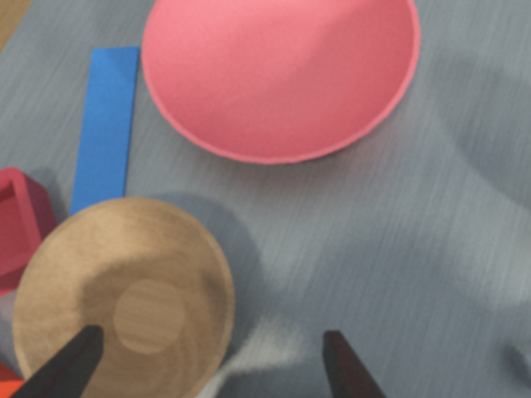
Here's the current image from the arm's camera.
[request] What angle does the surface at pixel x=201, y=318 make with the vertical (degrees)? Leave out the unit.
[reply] 37
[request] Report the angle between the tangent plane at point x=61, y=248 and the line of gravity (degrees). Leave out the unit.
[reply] 29
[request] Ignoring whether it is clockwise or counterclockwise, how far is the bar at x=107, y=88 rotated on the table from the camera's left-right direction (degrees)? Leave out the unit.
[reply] 90
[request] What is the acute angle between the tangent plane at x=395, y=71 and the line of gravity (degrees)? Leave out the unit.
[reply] 35
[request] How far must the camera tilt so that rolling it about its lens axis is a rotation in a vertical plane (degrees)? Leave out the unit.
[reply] 71
